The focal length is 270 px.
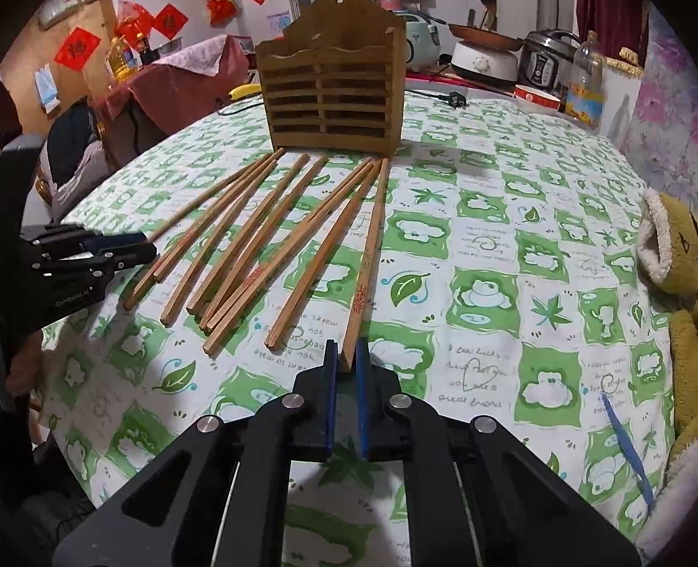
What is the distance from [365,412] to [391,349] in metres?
0.054

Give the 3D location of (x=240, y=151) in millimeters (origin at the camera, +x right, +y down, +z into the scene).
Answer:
(-136, -165, 297)

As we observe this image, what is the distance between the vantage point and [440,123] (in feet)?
1.063

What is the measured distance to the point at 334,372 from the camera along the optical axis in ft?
0.320

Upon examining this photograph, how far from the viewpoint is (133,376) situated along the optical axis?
0.117 m

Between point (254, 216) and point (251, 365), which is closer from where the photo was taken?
point (251, 365)

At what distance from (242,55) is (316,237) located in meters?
2.104

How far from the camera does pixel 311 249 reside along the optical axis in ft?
0.578

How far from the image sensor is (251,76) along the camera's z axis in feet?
6.625

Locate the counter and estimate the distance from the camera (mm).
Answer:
(503, 261), 157 mm

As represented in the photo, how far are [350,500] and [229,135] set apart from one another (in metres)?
0.455

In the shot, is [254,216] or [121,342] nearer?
[121,342]

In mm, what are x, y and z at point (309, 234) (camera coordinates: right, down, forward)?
(-27, -33, 185)

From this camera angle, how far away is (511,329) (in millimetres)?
127

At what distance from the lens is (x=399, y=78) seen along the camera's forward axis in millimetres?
204

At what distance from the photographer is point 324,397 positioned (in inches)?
3.26

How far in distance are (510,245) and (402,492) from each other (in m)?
0.163

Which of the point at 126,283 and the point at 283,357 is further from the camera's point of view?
the point at 126,283
